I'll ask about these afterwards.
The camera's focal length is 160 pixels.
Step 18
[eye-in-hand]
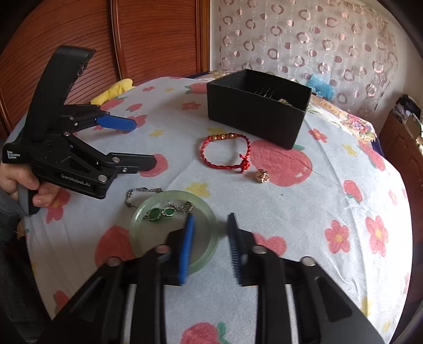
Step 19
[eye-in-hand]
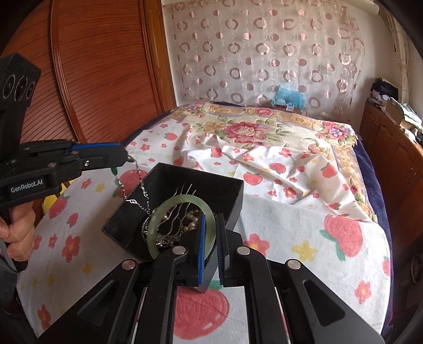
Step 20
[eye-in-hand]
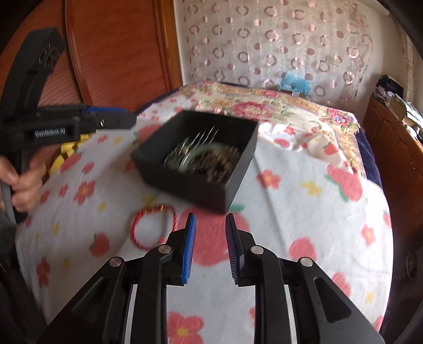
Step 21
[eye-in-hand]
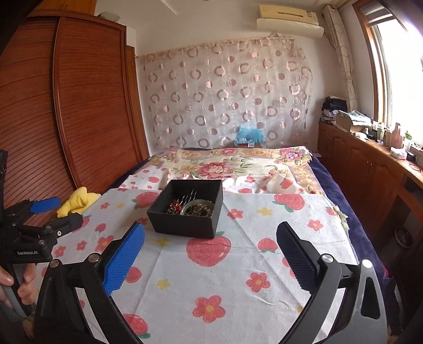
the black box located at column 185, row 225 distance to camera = 28.2 cm
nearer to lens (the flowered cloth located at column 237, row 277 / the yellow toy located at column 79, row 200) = the flowered cloth
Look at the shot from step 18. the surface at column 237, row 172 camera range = 16.4 cm
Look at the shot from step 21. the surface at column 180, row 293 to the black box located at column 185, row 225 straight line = 12.2 cm
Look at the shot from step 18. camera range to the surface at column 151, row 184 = 15.5 cm
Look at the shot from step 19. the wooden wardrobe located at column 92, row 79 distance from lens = 60.6 cm
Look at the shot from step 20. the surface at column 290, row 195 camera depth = 18.9 cm
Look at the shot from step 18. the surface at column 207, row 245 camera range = 11.7 cm
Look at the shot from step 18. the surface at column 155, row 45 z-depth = 72.9 cm
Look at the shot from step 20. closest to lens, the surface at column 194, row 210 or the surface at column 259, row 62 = the surface at column 194, row 210
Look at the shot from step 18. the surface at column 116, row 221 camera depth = 12.9 cm
